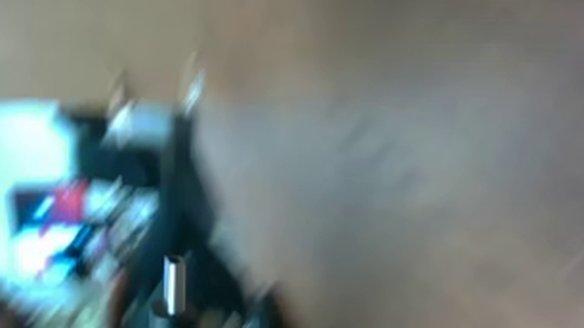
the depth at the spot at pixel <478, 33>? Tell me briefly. The distance from the camera to the spot at pixel <478, 33> is 0.257 m.
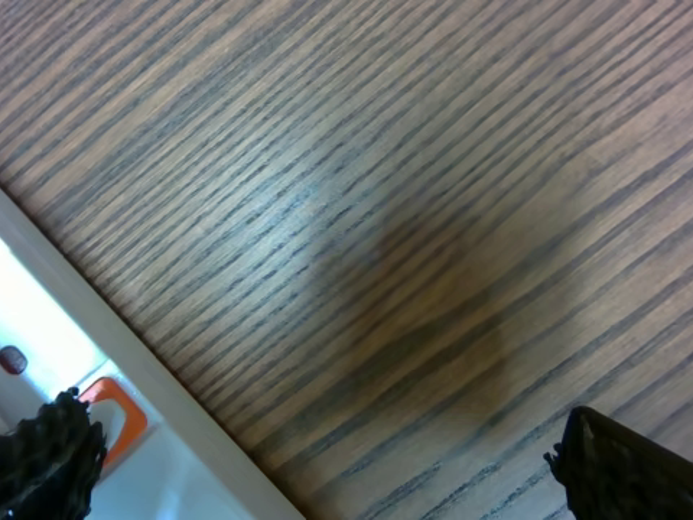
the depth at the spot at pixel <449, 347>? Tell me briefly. The distance from the camera to the spot at pixel <449, 347> is 0.120 m.
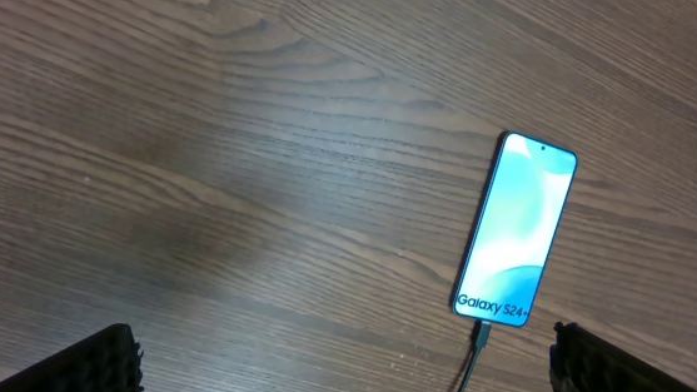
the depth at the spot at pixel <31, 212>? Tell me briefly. The distance from the camera to the spot at pixel <31, 212> is 0.256 m.
